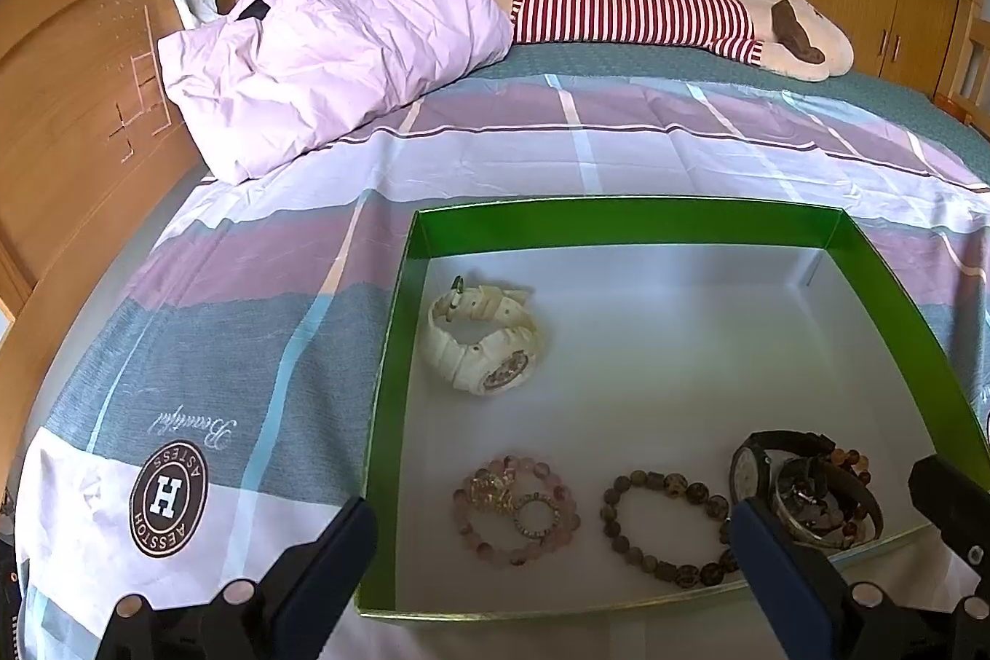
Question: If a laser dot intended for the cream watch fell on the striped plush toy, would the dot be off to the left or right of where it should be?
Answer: right

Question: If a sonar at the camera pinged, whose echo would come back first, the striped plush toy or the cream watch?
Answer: the cream watch

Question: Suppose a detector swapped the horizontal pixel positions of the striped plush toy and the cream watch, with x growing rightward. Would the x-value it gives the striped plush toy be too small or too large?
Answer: too small

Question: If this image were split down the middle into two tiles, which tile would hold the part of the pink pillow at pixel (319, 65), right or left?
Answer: left

